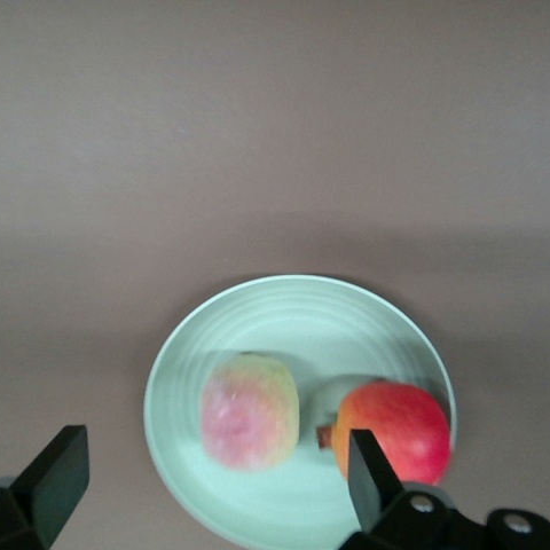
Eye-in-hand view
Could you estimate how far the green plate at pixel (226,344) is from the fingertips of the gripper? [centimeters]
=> 16.9 cm
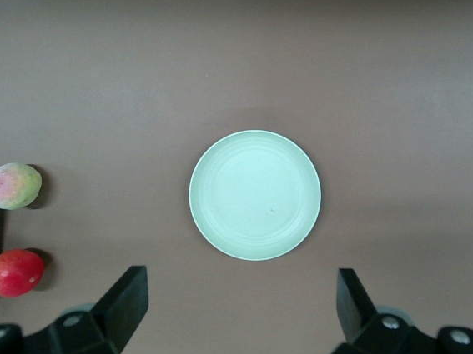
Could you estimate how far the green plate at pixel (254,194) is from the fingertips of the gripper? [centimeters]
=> 40.8 cm
